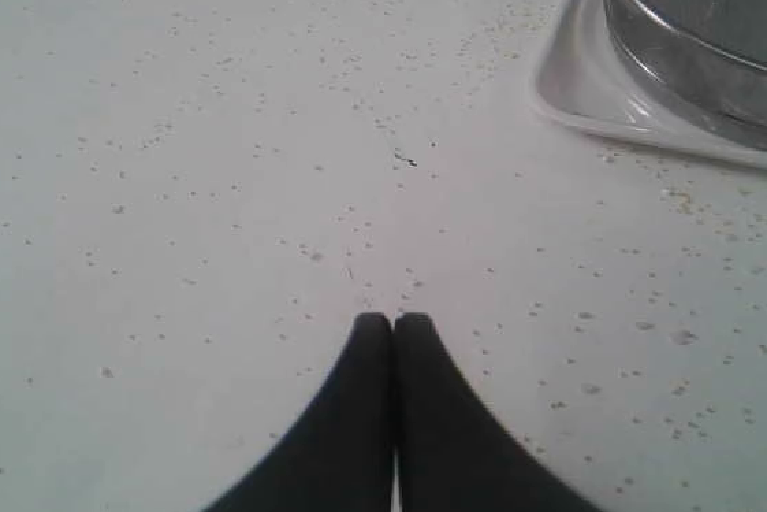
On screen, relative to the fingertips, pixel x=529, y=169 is higher.
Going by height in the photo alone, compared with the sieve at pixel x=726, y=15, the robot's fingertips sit lower.
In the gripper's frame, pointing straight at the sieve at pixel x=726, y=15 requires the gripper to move up.
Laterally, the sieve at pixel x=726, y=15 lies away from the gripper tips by 17.7 centimeters to the right.
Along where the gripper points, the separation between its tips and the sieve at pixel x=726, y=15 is 26.0 centimeters.
